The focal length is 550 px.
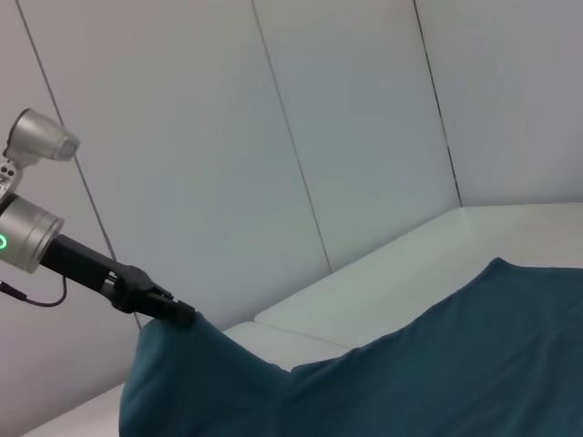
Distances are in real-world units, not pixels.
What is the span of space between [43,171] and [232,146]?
315 millimetres

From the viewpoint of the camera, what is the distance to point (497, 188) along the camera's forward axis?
1.21m

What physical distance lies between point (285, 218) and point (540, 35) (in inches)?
22.63

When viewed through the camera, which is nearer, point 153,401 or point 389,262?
point 153,401

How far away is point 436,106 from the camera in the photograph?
126.4 cm

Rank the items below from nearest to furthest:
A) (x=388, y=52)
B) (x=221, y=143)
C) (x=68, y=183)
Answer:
(x=68, y=183) < (x=221, y=143) < (x=388, y=52)

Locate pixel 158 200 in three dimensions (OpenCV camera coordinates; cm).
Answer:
(-23.0, -3.4, 91.8)

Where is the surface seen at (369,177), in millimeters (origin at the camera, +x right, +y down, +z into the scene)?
(153, -92, 1167)

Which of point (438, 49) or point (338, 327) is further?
point (438, 49)

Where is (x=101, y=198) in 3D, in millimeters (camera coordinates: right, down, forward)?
(-305, -36, 868)

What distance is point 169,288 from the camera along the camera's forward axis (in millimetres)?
933

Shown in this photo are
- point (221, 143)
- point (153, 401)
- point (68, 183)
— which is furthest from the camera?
point (221, 143)

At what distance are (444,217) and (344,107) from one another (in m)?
0.36

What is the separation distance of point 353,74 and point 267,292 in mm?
479

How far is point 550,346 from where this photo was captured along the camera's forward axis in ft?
1.95

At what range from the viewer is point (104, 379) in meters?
0.88

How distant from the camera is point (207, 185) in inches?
37.98

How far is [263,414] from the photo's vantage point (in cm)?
60.2

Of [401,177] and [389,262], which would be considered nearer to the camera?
[389,262]

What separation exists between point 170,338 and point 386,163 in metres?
0.74

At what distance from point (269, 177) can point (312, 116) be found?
0.16m

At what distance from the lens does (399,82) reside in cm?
120.3

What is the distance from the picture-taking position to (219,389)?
23.23 inches
